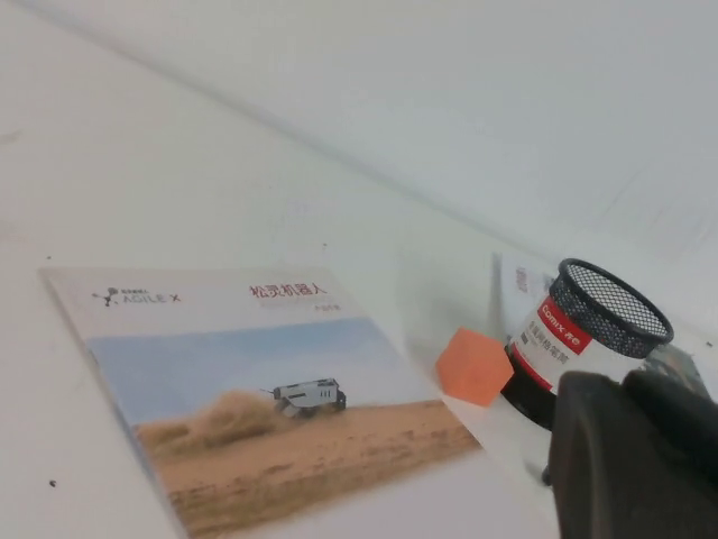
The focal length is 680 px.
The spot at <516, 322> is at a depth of 64.7 cm.
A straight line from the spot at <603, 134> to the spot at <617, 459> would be 75.9 cm long.
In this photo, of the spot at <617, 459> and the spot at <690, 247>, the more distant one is the spot at <690, 247>.
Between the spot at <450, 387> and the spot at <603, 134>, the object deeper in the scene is the spot at <603, 134>.
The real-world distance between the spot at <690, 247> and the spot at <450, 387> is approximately 50.2 cm.
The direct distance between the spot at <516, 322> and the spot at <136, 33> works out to 51.1 cm.
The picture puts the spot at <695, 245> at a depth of 83.3 cm.
